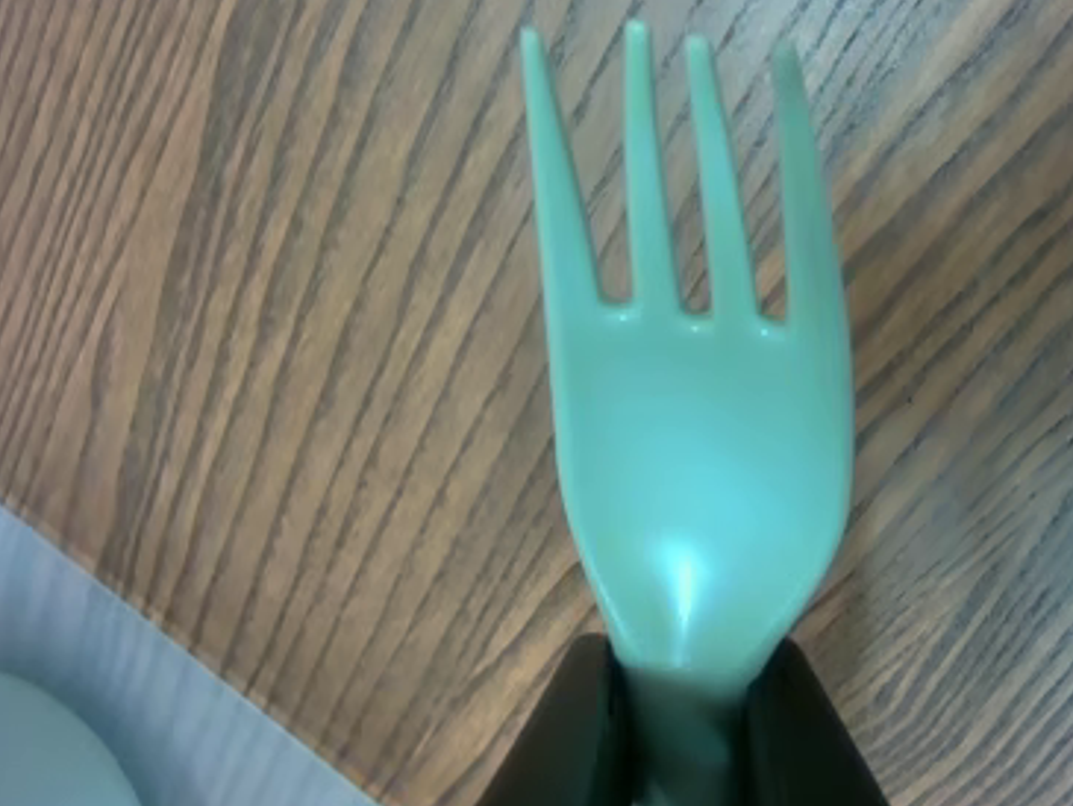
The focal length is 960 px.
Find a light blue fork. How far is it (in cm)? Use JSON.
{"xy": [701, 395], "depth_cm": 8.5}
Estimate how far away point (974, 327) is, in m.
0.18
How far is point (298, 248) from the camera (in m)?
0.21
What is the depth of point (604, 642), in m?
0.09
